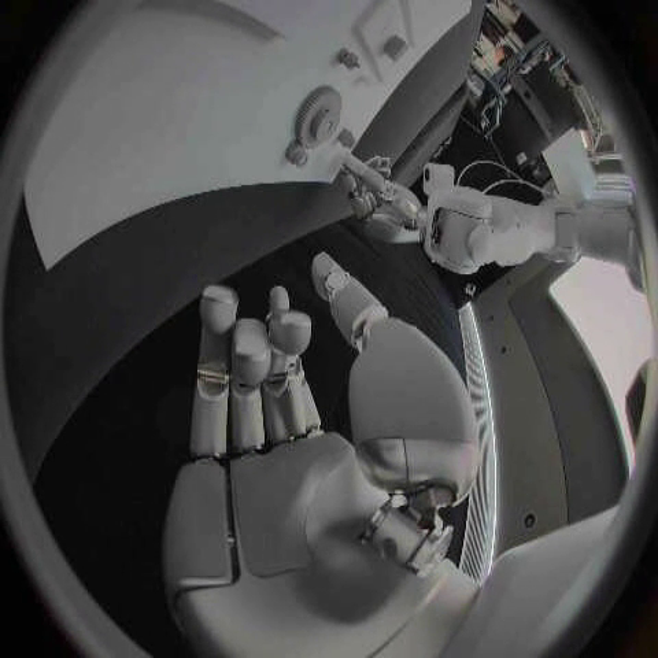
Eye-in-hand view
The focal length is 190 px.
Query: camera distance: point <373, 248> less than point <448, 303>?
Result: Yes.
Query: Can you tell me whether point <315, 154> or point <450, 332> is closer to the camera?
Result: Point <315, 154>.
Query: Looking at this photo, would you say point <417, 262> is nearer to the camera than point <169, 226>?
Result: No.
